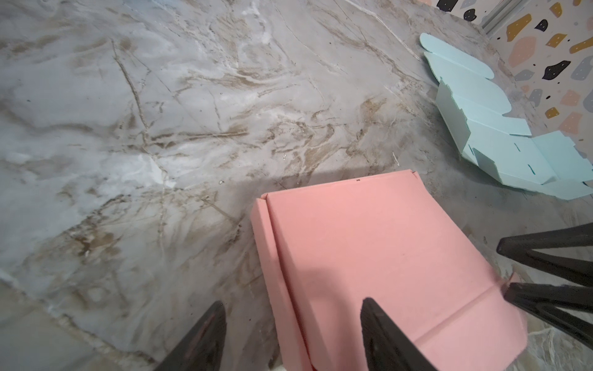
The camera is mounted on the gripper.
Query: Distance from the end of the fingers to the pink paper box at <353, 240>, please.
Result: 6 centimeters
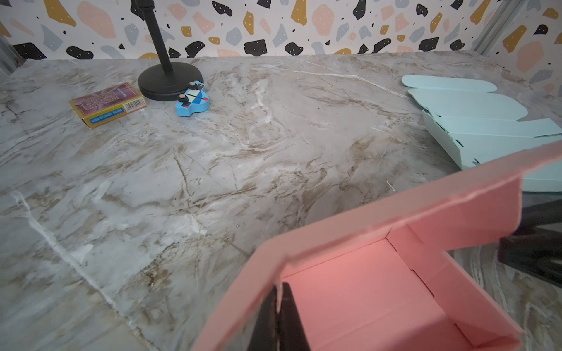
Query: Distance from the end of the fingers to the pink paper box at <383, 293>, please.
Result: 14 centimeters
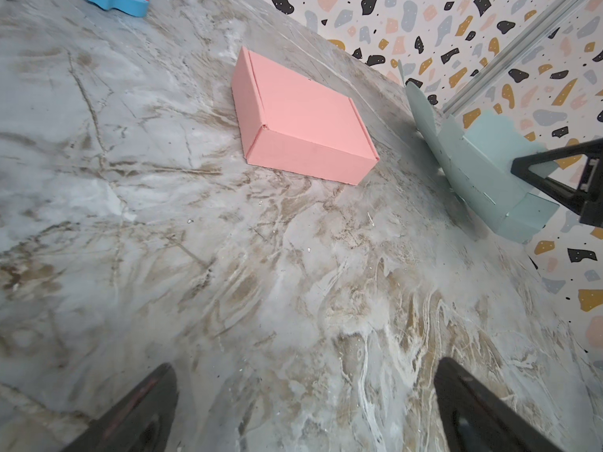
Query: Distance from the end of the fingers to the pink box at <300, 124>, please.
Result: 22 centimeters
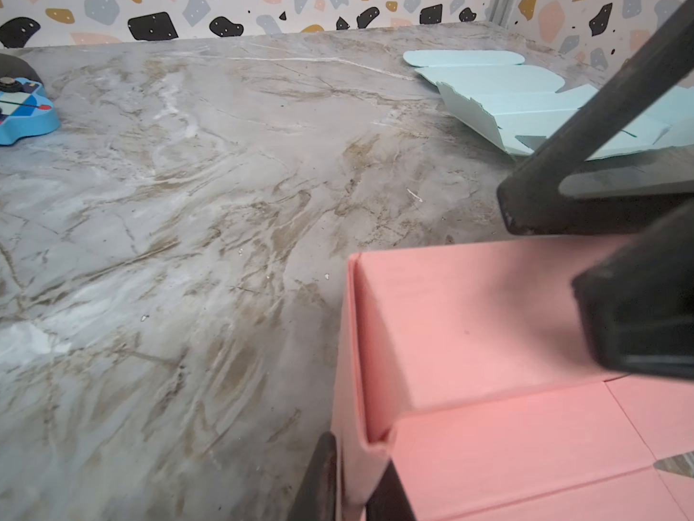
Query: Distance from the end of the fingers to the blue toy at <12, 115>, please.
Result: 35 centimeters
